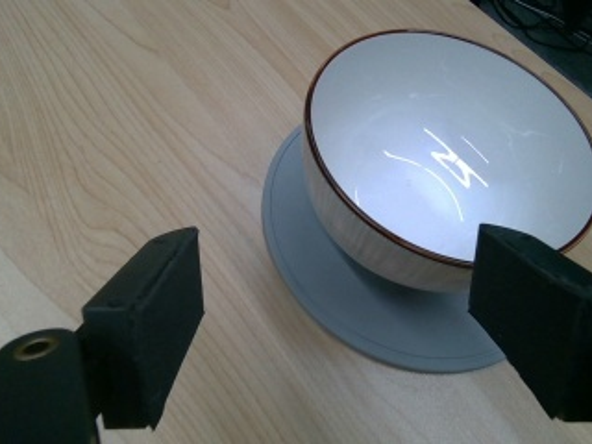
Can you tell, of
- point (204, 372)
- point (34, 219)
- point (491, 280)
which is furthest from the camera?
point (34, 219)

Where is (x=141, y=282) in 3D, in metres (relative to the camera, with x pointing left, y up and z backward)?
(0.027, -0.011, -0.072)

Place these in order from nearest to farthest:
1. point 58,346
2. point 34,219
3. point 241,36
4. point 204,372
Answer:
point 58,346, point 204,372, point 34,219, point 241,36

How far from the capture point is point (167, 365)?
0.077 metres

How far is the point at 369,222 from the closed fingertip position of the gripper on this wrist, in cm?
2.0

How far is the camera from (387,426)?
0.537 ft

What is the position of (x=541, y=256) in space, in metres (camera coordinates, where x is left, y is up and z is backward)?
(-0.049, -0.007, -0.078)

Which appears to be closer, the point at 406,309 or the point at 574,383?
the point at 574,383

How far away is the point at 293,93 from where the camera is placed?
0.812ft

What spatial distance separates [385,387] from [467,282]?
2.55 inches

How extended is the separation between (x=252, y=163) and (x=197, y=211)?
0.135ft

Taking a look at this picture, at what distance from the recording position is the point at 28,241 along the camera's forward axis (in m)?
0.180

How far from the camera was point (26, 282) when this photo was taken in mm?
172

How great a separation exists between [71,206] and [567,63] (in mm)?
1801

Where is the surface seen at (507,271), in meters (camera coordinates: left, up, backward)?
(-0.044, -0.010, -0.083)

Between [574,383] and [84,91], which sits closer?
[574,383]

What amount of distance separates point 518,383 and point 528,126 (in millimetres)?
115

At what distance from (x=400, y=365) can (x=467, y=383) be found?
0.108 ft

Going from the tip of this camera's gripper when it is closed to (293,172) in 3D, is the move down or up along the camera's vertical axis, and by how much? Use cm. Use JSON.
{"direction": "up", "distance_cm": 3.2}

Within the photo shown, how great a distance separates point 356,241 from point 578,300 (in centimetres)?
7.9

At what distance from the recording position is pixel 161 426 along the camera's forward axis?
6.03 inches

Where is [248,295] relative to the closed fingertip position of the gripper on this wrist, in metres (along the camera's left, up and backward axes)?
(0.032, -0.027, -0.070)

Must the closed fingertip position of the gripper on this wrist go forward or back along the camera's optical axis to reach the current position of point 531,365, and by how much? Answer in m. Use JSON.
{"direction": "back", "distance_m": 0.036}

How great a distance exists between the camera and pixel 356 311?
0.592 ft

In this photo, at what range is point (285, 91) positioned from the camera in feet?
0.811

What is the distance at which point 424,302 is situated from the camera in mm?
187

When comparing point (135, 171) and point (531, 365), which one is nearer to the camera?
point (531, 365)
